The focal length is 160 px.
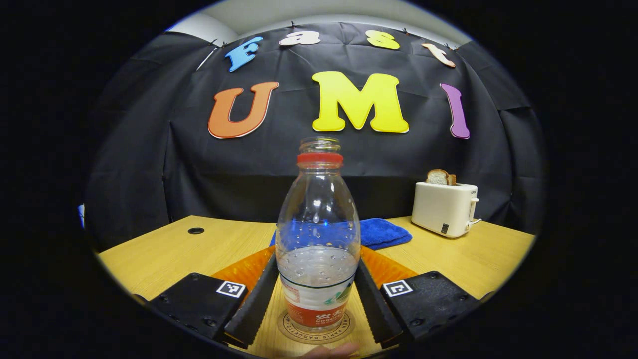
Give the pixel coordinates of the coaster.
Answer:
[316,337]

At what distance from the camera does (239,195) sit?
19.38 inches

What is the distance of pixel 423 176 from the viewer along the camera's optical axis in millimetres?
476

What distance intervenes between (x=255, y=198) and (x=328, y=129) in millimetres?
350

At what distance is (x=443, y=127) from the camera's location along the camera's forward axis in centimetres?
44.7

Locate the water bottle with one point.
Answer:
(317, 235)

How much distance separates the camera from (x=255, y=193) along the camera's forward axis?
0.490 meters

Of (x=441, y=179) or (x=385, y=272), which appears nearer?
(x=385, y=272)

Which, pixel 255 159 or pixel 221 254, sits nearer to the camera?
pixel 221 254

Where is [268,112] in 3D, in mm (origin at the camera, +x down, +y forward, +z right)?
(-275, 486, -175)

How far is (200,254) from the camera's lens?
227 millimetres

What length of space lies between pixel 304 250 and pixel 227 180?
50.7 cm

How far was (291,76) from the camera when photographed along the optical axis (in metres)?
0.489

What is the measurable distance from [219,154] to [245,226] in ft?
0.985

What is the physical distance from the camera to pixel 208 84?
48.9 centimetres

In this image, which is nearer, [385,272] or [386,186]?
[385,272]

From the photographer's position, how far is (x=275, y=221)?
502 millimetres

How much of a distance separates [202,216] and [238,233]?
0.934 feet

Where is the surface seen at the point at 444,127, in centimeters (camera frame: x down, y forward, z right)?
(-24.4, 44.7, 50.6)
